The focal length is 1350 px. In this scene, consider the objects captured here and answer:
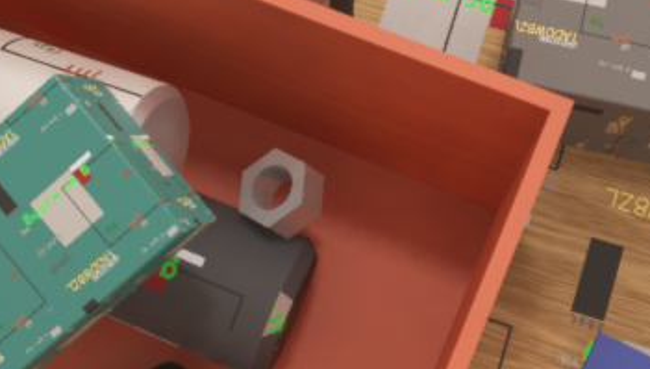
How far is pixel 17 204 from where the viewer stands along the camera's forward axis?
1.526 ft

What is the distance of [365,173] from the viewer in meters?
0.669

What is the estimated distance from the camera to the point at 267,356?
595 mm

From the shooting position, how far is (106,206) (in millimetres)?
462

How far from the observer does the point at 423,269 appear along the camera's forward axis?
657 millimetres

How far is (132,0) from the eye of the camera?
0.578 m

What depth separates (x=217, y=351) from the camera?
59.7 cm

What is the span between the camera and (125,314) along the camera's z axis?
23.76 inches
